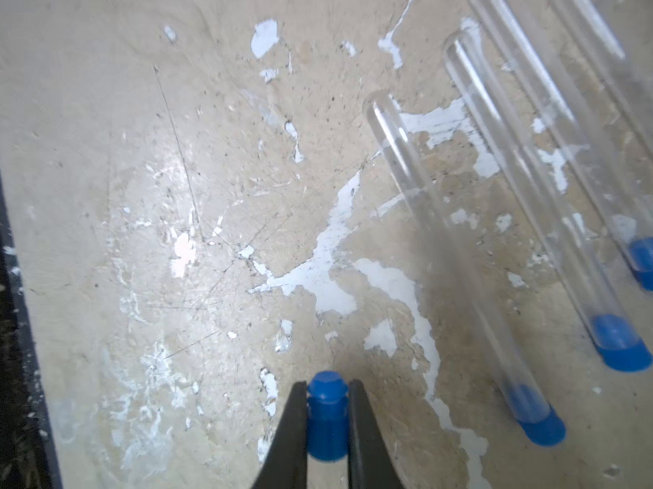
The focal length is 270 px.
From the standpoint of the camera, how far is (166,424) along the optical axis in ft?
0.406

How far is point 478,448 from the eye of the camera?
0.433ft

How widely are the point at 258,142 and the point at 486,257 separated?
4.70 inches

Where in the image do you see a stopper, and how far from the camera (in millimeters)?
[326,427], 83 millimeters

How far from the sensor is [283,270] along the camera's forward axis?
0.127 m

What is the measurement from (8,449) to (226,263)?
0.426ft

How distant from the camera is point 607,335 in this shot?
0.126m

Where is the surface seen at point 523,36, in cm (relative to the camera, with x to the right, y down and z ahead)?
(9.5, -9.4, 13.4)

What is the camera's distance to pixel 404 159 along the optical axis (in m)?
0.129

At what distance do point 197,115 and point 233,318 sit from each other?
3.48 inches

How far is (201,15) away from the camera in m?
0.125

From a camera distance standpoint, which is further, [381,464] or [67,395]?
[67,395]

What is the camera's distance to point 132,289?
0.403ft

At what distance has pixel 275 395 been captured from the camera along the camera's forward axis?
126 millimetres

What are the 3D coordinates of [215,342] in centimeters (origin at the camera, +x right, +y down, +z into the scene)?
(-5.1, 4.2, 12.5)

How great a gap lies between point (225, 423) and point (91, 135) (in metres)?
0.136

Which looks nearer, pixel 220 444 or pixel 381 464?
pixel 381 464

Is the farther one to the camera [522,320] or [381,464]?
[522,320]
